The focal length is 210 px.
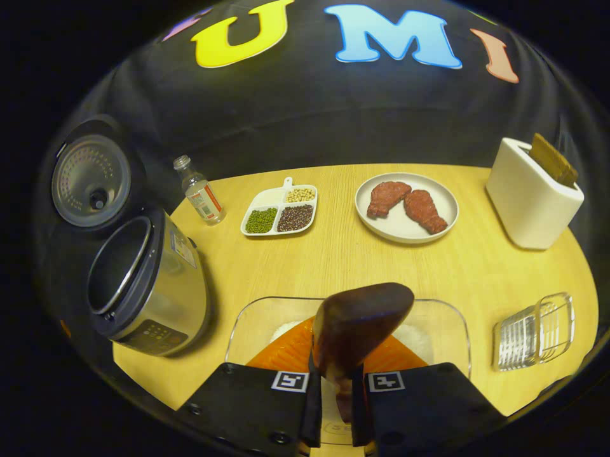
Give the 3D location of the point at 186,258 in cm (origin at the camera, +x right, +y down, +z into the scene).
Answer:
(-19.4, 5.1, 28.8)

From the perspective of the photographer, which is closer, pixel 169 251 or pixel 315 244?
pixel 169 251

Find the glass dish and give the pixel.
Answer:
[438, 317]

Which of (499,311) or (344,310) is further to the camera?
(499,311)

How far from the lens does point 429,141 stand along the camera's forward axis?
501 millimetres

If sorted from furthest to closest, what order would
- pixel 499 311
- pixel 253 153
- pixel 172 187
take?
pixel 172 187
pixel 253 153
pixel 499 311

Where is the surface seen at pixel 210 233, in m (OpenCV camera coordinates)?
(-0.238, 0.012, 0.476)

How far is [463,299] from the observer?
0.701 feet

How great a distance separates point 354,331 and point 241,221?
1.497ft

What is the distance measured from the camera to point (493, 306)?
0.183m

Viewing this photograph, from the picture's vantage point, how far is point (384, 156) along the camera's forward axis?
57.3cm

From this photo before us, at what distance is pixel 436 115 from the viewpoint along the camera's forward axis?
1.419ft

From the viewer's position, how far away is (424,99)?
0.404 m

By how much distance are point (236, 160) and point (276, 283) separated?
54.6 centimetres

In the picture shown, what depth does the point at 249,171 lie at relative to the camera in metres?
0.688

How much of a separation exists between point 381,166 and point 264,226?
0.388m

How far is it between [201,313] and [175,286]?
0.061 metres

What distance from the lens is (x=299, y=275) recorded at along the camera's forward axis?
1.061 ft
